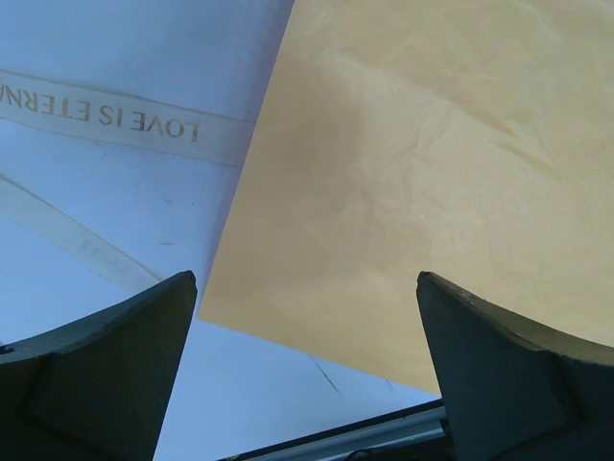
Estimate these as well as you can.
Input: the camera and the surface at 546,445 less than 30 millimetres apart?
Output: no
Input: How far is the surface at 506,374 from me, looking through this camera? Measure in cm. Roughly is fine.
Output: 8 centimetres
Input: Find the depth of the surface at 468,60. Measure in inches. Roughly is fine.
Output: 7 inches
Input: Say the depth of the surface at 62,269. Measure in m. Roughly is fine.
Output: 0.25 metres
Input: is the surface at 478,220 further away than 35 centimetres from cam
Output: no
